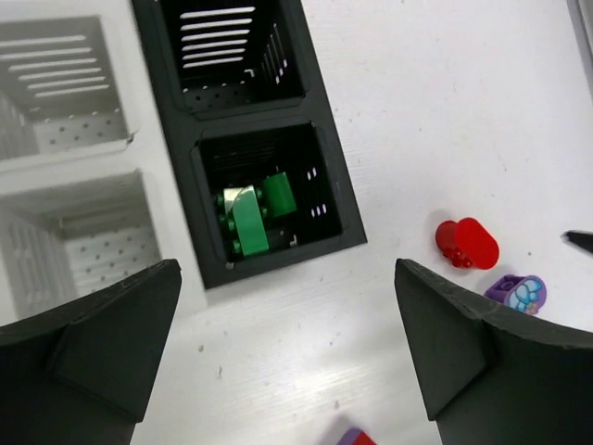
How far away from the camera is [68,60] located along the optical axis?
23.5 cm

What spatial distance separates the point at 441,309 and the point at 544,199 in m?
0.445

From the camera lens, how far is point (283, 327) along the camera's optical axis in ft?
1.139

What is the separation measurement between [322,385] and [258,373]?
0.217 feet

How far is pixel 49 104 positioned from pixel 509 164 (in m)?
0.480

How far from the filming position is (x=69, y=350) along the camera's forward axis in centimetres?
8.0

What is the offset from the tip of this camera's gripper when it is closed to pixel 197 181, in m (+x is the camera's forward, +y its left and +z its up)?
(0.060, 0.053, 0.043)

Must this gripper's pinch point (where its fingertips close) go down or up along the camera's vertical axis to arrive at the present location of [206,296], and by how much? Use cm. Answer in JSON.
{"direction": "down", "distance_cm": 2.3}

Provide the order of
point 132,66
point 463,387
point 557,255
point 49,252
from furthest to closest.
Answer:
point 557,255 > point 49,252 > point 132,66 > point 463,387

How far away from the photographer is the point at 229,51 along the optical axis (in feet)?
0.960

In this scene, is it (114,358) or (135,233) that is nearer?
(114,358)

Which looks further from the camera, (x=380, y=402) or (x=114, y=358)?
(x=380, y=402)

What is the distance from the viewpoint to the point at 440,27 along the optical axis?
43.1cm

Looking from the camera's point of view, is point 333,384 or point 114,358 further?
point 333,384

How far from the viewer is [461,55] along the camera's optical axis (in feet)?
1.431

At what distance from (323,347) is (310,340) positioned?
15mm

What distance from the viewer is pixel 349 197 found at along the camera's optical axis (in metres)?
0.236

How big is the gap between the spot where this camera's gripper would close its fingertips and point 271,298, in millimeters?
205

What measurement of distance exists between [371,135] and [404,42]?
0.409 feet

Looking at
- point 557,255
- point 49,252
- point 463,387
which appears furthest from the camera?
point 557,255

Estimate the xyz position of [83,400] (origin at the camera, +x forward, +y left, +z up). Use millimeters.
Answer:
(86, 51, -41)

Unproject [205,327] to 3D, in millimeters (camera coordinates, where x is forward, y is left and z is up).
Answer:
(328, 85, -91)

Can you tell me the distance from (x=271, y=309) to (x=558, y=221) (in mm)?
381

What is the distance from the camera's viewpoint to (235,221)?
0.843 ft

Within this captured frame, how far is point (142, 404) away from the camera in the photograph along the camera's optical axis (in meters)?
0.116

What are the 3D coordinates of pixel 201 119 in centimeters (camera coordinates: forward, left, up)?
(21.3, 5.7, 6.4)

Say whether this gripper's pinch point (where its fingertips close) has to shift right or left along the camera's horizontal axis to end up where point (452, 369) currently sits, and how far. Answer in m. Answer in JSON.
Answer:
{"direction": "right", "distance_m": 0.046}
